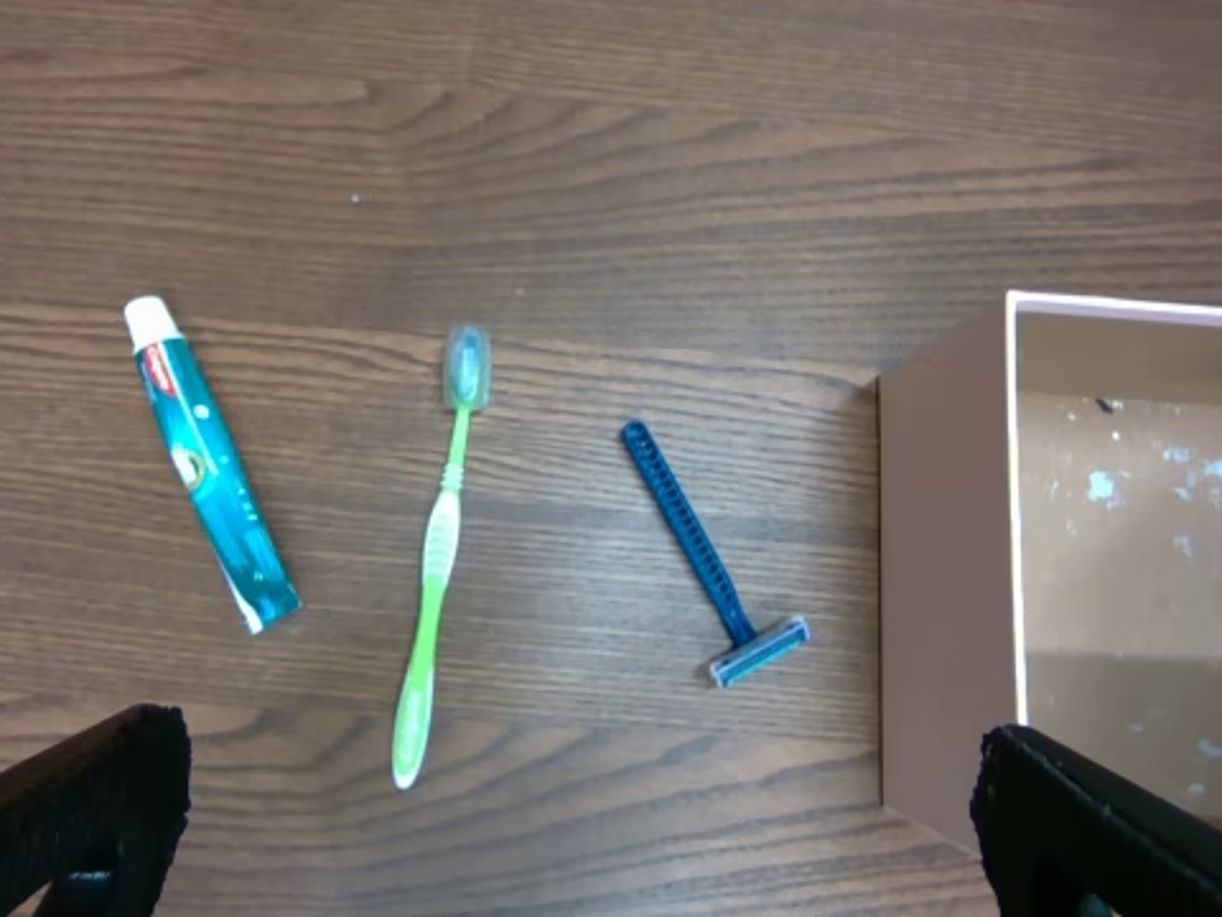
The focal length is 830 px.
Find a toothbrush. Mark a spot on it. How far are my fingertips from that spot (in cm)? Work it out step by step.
Where the fingertips would meet: pixel (570, 754), depth ≈ 9.5 cm
Toothbrush: pixel (469, 342), depth ≈ 33.9 cm
Ahead = object depth - fingertip depth = 33.9 - 9.5 = 24.4 cm
Right of the fingertips ≈ -4.3 cm
Down from the fingertips ≈ -8.2 cm
Distance = √(ahead² + right² + down²) = √(24.4² + (-4.3)² + (-8.2)²) = 26.1 cm
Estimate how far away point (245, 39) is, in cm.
38.3
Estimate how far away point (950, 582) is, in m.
0.294
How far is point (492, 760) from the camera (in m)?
0.331
